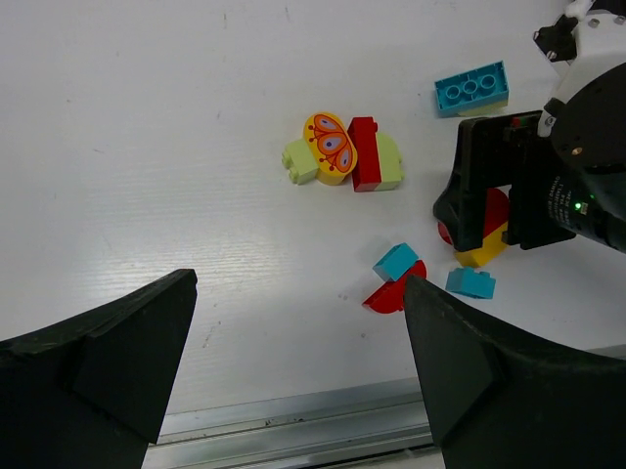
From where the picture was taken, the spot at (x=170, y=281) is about 12.8 centimetres away.
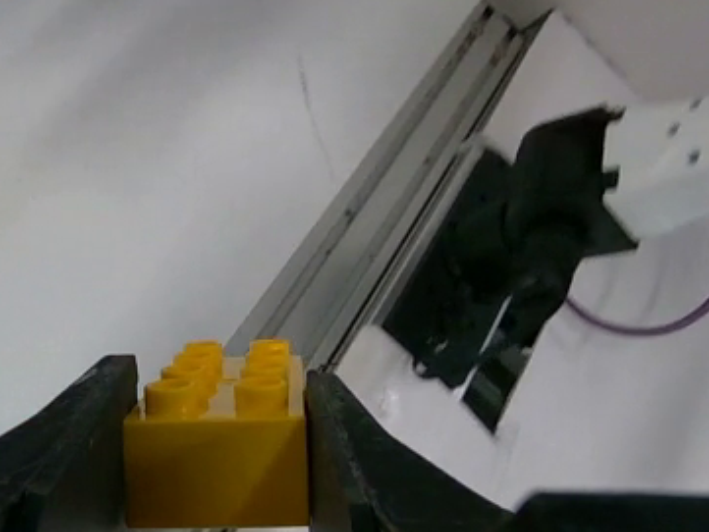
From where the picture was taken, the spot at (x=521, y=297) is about 57.4 centimetres away.
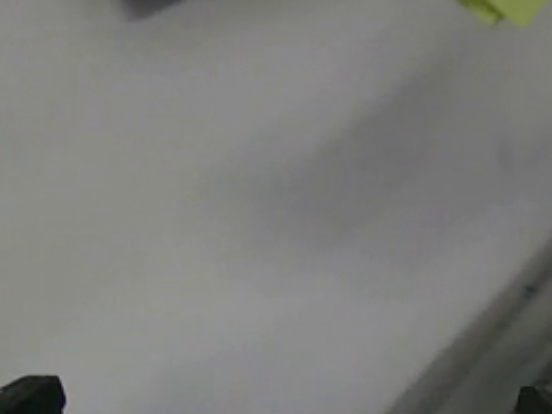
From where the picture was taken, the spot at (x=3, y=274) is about 39.5 centimetres away.
